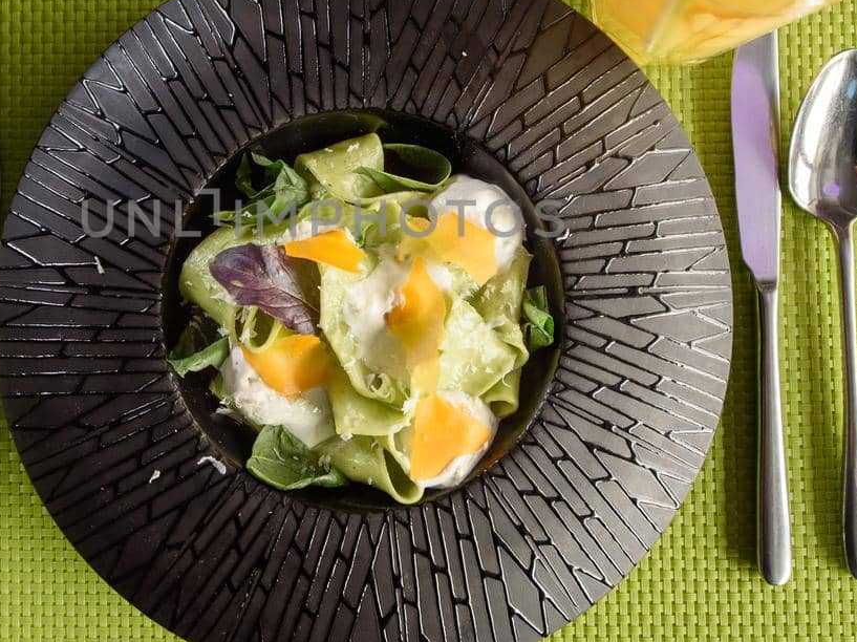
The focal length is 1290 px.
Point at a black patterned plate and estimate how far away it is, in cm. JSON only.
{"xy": [341, 538], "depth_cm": 46.0}
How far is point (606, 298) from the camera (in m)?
0.469
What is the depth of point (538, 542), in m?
0.462
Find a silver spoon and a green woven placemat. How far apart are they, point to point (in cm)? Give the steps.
Silver spoon: at (841, 196), depth ~ 50.3 cm
Green woven placemat: at (16, 543), depth ~ 50.6 cm
Difference in the image plane ~ 34.9 cm
Depth difference = 50.6 - 50.3 = 0.3 cm
Straight-line distance = sqrt(difference in the image plane**2 + depth difference**2) = sqrt(34.9**2 + 0.3**2) = 34.9 cm
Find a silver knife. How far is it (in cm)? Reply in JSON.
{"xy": [768, 285], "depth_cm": 49.8}
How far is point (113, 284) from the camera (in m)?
0.468
